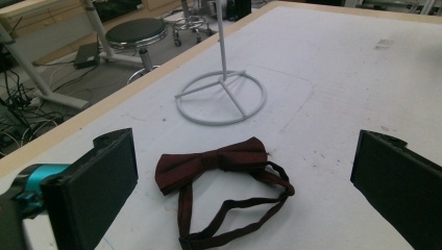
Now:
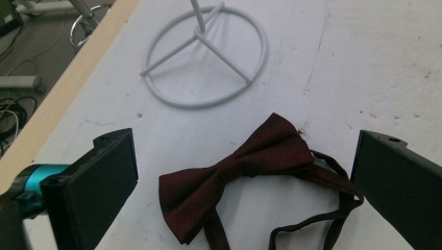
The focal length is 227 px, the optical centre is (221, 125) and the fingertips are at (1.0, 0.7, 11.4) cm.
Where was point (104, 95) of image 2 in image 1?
[145, 103]
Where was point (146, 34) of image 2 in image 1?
[188, 76]
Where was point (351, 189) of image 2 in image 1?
[287, 185]
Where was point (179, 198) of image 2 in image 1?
[171, 166]
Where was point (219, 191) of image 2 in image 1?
[199, 171]
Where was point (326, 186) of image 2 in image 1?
[273, 184]
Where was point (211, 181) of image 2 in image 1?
[195, 160]
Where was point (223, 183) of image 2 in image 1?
[203, 167]
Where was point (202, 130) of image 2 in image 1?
[202, 137]
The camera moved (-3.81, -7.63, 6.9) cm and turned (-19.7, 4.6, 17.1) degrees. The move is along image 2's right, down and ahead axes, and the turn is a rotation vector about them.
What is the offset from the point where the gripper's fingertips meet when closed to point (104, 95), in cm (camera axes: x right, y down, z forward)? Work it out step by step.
In image 1: (145, 103)
Lens distortion: small
Without the rotation = (145, 103) rotated by (19.7, -4.6, -17.1) degrees = (101, 47)
Parallax in y = 47 - 95 = -48 px
Pixels from centre = 47 - 125 = -78 px
Depth = (focal length × move down - pixels from centre × move ahead) / parallax = (227 × (-7.63) - (-78) × 6.9) / (-48) = (-1732.01 - (-538.2)) / (-48) = -1193.81 / (-48) = 24.9 cm
Right of the camera = (x - centre x) × depth / focal length = (104 - 221) × 24.9 / 227 = -12.8 cm
Down from the camera = (y - centre y) × depth / focal length = (95 - 125) × 24.9 / 227 = -3.3 cm
Offset = (right, down, depth) - fingertips = (-12.8, -3.3, 24.9) - (1.0, 0.7, 11.4) = (-13.8, -4.0, 13.5) cm
Between the fingers? no
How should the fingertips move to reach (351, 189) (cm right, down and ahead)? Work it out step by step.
In image 1: (287, 185)
Lens distortion: small
Without the rotation = (287, 185) rotated by (19.7, -4.6, -17.1) degrees = (270, 88)
Parallax in y = 88 - 189 = -101 px
Pixels from centre = 88 - 125 = -37 px
Depth = (focal length × move down - pixels from centre × move ahead) / parallax = (227 × (-7.63) - (-37) × 6.9) / (-101) = (-1732.01 - (-255.3)) / (-101) = -1476.71 / (-101) = 14.6 cm
Right of the camera = (x - centre x) × depth / focal length = (351 - 221) × 14.6 / 227 = 8.4 cm
Down from the camera = (y - centre y) × depth / focal length = (189 - 125) × 14.6 / 227 = 4.1 cm
Offset = (right, down, depth) - fingertips = (8.4, 4.1, 14.6) - (1.0, 0.7, 11.4) = (7.4, 3.4, 3.2) cm
Between the fingers? no
